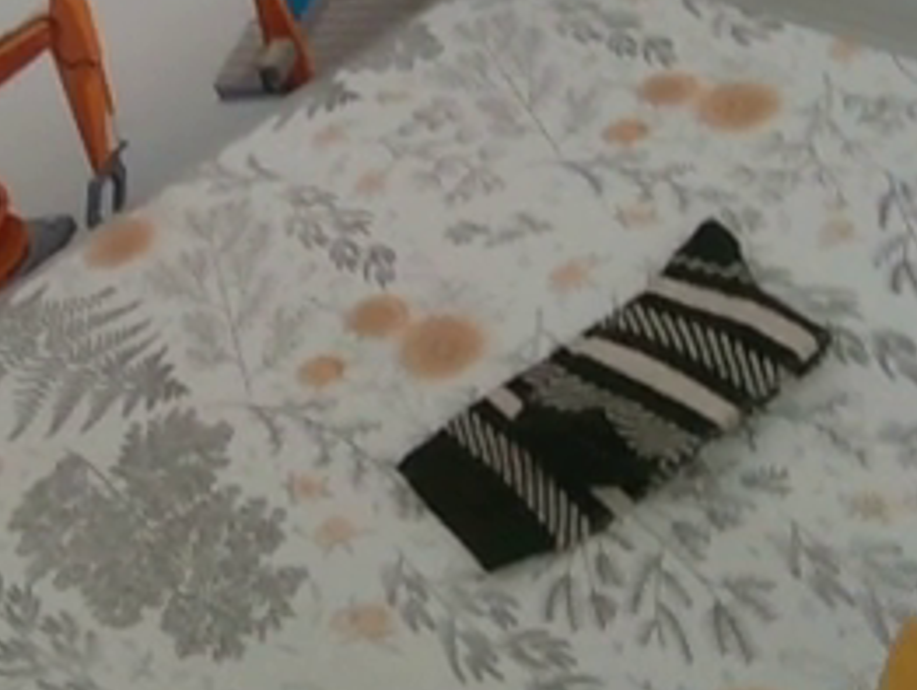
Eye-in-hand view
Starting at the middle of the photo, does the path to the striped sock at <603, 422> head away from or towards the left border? away from
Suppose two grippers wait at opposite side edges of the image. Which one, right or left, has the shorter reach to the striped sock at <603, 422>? right
